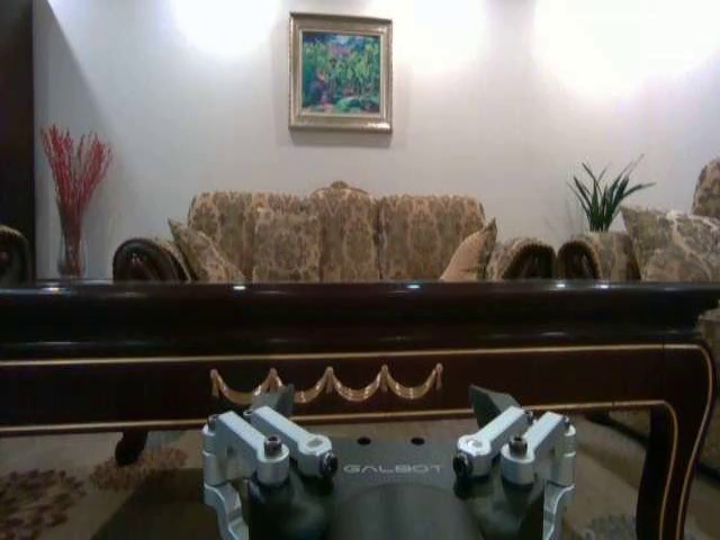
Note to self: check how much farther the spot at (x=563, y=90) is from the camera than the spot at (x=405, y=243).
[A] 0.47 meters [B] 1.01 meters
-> [A]
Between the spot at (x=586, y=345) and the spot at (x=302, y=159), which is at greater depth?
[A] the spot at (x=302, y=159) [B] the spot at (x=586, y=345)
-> [A]
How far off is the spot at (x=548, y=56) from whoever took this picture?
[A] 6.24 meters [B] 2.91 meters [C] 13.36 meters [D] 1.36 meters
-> [B]
